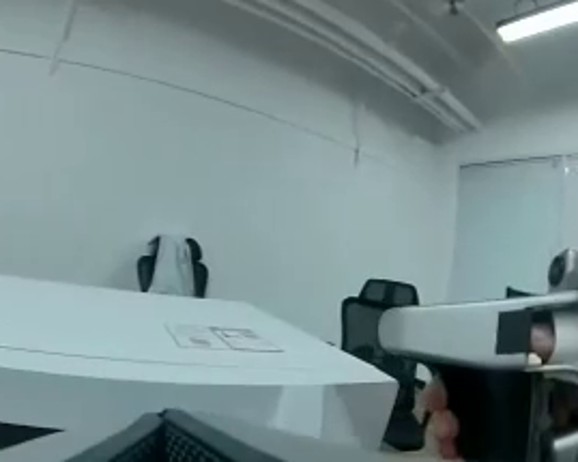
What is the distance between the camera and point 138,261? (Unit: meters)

1.68 meters

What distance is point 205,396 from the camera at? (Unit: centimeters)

19 centimeters

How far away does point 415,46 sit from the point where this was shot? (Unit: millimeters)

3211 millimeters

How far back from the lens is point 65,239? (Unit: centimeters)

153 centimeters

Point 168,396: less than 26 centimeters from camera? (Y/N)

Y

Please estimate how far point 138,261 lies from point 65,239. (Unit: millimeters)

458 millimeters

